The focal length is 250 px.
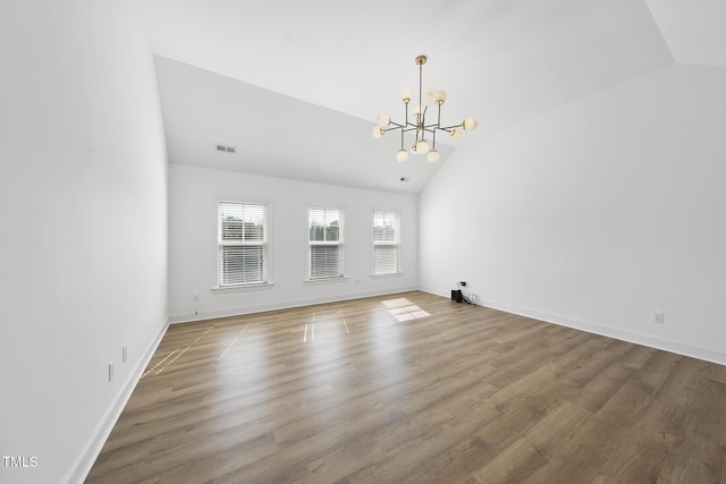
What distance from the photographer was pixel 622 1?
207cm

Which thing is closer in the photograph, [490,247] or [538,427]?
[538,427]

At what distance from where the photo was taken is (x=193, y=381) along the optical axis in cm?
226

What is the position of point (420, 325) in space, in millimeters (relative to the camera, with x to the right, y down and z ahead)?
(866, 1269, 3730)

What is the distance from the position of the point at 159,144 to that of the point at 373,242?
406 centimetres

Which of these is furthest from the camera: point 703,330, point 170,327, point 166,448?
point 170,327

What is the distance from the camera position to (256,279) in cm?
450

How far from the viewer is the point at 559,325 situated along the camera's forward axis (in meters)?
3.72

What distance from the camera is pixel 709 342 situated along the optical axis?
2.65 metres

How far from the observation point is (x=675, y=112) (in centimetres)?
283

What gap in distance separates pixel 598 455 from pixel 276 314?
13.3 ft

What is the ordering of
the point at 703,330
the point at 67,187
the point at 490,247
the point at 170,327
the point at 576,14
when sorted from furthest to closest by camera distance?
1. the point at 490,247
2. the point at 170,327
3. the point at 703,330
4. the point at 576,14
5. the point at 67,187

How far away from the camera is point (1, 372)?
833mm

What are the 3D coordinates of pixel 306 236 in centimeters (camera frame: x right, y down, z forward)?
(-111, -11, 488)

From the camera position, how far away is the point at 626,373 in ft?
7.89

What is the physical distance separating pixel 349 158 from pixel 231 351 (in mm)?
3553

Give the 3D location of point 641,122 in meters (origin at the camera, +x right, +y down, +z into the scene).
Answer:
(3.44, -1.47, 3.05)

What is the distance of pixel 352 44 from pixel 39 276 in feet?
9.20

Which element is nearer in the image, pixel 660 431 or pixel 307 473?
pixel 307 473

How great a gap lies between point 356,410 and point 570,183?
4186 millimetres

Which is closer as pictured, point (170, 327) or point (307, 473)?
point (307, 473)

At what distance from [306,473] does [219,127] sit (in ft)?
13.0

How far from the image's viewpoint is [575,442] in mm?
1580
